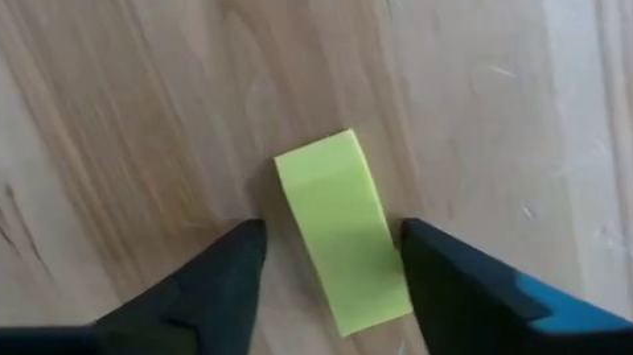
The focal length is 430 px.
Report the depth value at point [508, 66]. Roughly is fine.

Approximately 102 mm.

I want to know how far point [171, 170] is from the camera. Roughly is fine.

It's 101 mm away.

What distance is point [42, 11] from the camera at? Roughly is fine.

Estimated at 86 mm.

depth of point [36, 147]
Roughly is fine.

Close to 96 mm.

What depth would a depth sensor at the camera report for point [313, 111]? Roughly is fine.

100 mm from the camera.

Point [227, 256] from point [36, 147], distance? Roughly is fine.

The distance is about 55 mm.

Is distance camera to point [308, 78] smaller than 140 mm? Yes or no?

Yes

